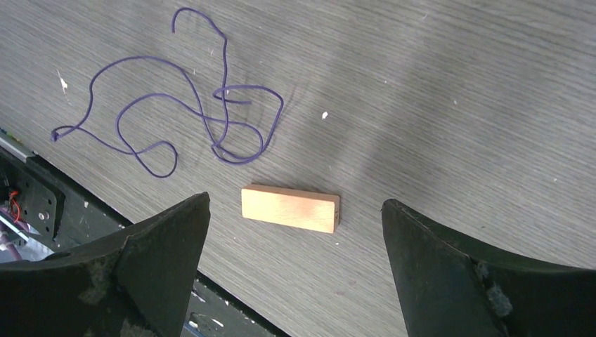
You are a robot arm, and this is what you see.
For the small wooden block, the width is 1.1 inches.
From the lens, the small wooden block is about 8.9 inches away.
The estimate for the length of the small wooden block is 3.0 inches.
